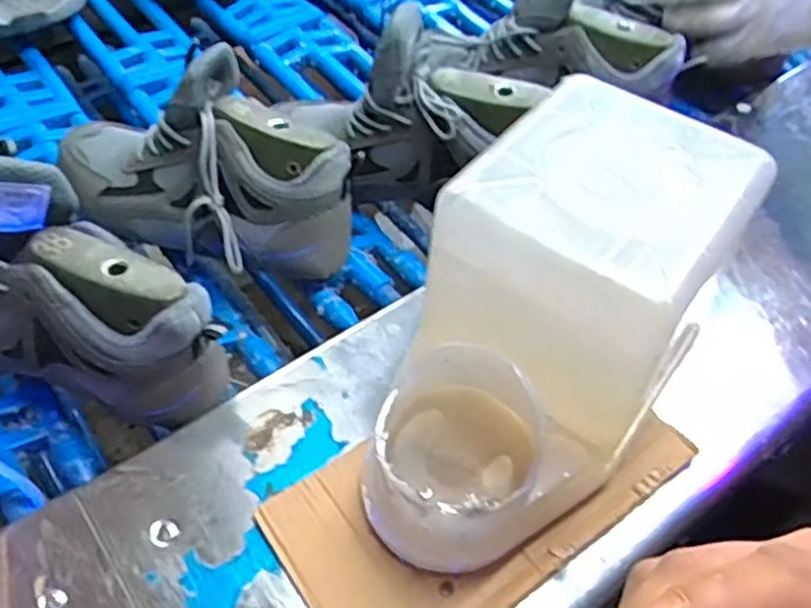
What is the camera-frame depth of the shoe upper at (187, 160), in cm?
55.6
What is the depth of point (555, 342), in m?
0.344
